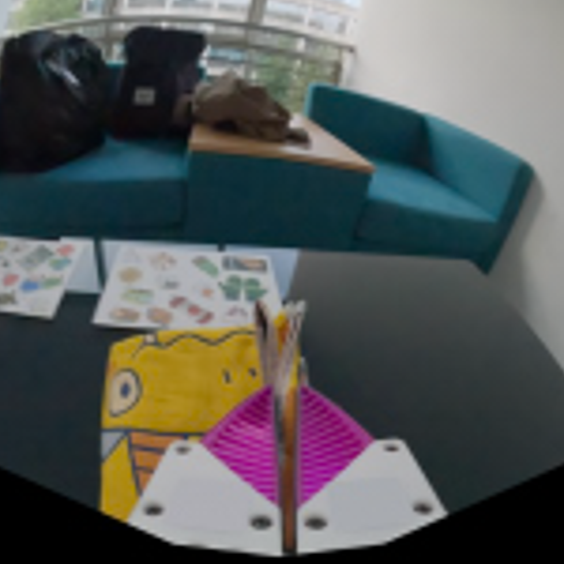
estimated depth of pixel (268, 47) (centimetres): 216.2
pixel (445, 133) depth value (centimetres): 123.0
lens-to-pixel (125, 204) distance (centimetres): 69.0
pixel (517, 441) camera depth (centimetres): 26.3
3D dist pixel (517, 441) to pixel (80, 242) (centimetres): 61.3
